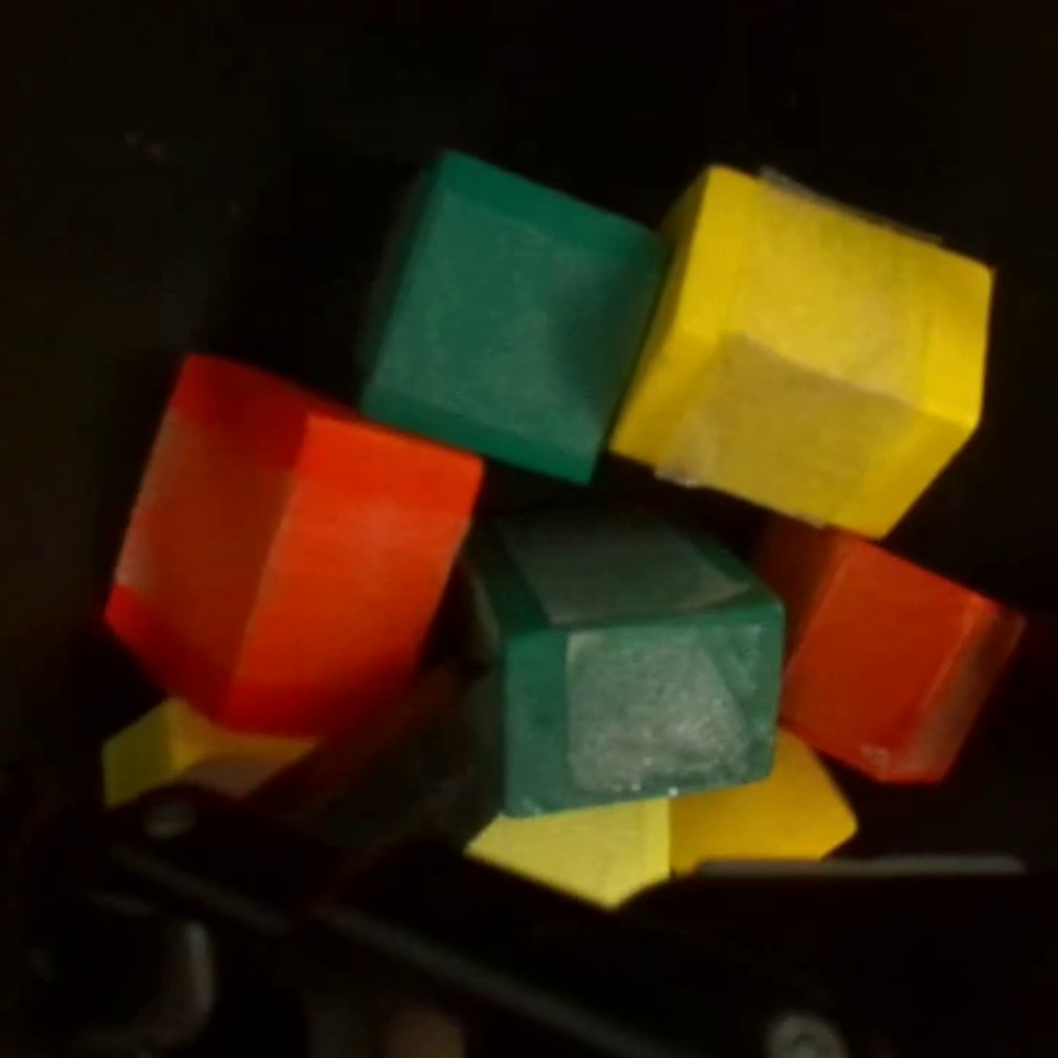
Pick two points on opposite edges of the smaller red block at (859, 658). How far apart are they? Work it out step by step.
Real size ~ 3.0 cm
Edges: (816, 750), (907, 560)
Apparent size = sqrt((907 - 816)**2 + (750 - 560)**2) = 211 px
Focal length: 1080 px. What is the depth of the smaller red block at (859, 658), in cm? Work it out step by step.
Depth = focal length * real size / apparent size = 1080 * 3.0 / 211 = 15.4 cm
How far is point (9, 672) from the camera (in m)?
0.13
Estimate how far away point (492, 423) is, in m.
0.13
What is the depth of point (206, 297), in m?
0.14
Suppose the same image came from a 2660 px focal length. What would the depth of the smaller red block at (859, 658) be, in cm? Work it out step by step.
Depth = focal length * real size / apparent size = 2660 * 3.0 / 211 = 37.8 cm
